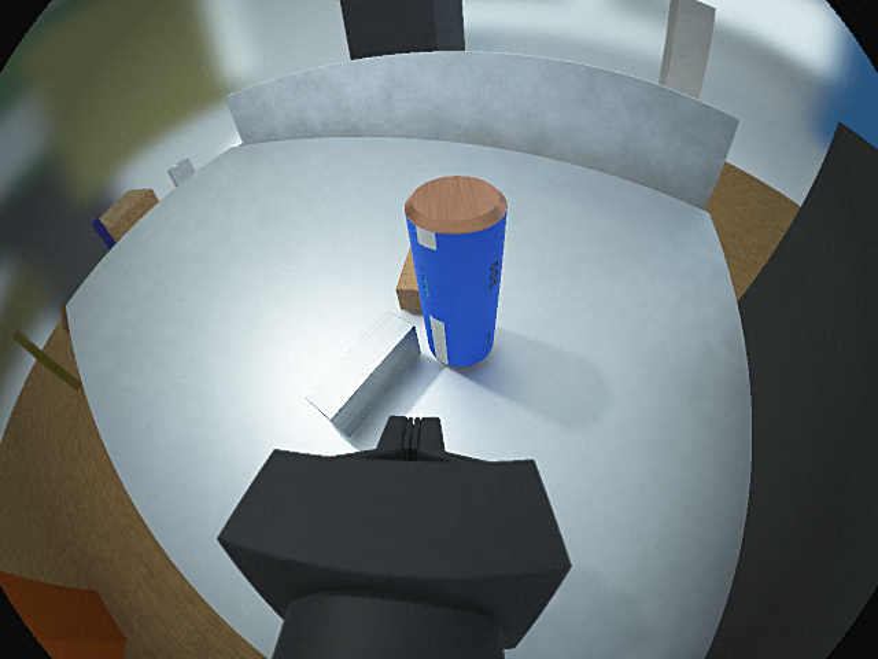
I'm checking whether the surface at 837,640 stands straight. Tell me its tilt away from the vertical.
0°
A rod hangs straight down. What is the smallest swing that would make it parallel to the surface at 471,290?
0°
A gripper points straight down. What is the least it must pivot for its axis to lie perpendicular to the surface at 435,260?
90°
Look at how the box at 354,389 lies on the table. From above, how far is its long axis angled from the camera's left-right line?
54°
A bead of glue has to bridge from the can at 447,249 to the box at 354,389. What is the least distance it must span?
0.7 cm
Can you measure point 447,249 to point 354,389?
10.9 cm
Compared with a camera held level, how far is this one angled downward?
54°
